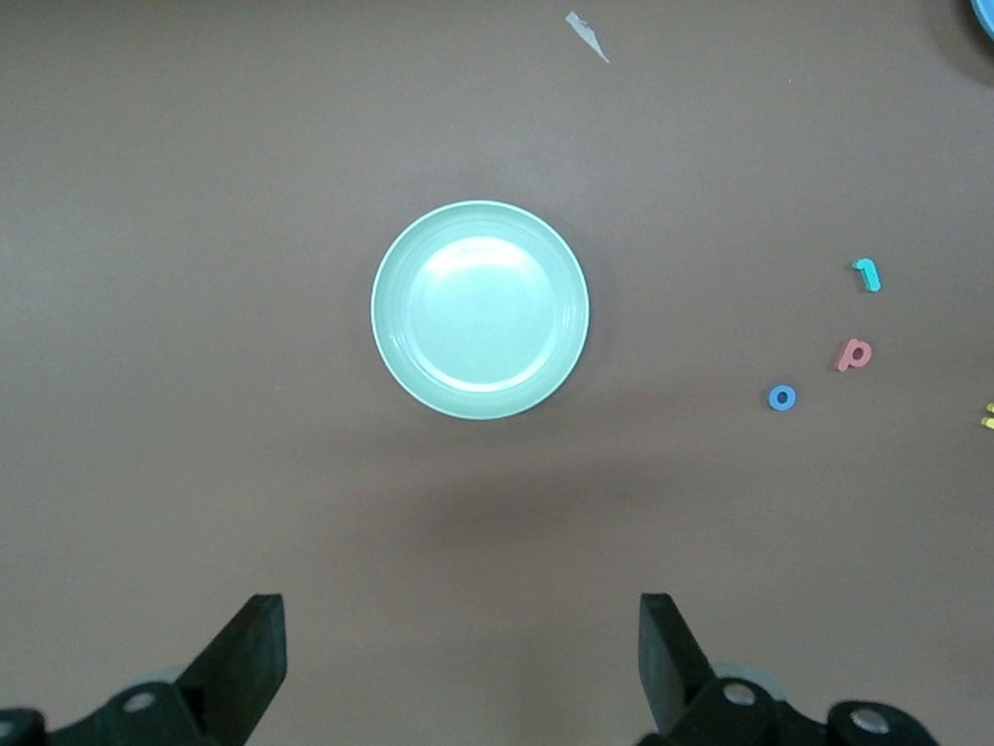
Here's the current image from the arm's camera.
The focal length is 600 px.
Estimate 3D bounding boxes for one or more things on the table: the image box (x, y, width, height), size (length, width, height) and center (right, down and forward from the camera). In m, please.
- mint green plate: [371, 200, 218, 220]; [0.193, 0.192, 0.020]; [-0.015, -0.056, 0.560] m

